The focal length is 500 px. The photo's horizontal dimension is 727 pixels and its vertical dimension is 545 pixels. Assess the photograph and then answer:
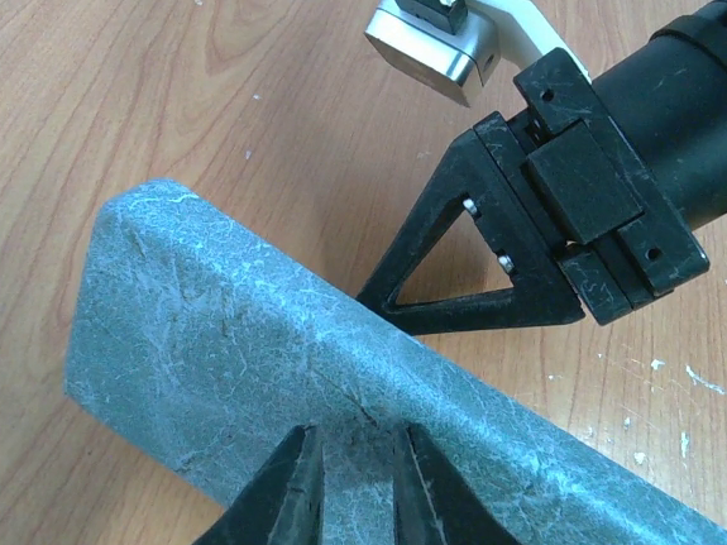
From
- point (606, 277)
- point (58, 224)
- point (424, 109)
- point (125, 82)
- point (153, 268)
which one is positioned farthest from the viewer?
point (424, 109)

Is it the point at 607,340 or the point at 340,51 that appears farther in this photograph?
the point at 340,51

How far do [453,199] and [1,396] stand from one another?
0.524 feet

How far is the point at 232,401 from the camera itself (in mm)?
105

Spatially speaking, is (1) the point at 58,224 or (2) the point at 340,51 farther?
(2) the point at 340,51

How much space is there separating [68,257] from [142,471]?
8.4 centimetres

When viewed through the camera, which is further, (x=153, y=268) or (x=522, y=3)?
(x=522, y=3)

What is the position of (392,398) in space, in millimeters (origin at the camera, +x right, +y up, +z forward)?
(5, -24, 93)

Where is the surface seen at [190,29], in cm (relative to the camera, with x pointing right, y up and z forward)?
(-8.7, 12.2, 24.6)

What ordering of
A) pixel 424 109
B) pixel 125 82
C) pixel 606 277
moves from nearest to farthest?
1. pixel 606 277
2. pixel 125 82
3. pixel 424 109

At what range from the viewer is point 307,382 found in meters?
0.097

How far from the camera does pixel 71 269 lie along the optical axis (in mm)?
180

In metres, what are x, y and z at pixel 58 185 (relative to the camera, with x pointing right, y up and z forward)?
(-0.121, 0.035, 0.193)

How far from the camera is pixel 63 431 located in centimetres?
15.6

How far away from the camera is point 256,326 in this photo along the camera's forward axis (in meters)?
0.096

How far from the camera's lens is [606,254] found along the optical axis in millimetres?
123

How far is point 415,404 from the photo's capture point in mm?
92

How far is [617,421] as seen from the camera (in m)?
0.208

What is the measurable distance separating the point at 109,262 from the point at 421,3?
0.120 meters

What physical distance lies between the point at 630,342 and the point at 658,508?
5.87 inches

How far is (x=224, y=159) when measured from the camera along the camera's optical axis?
0.712ft

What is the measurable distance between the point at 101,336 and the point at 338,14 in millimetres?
236
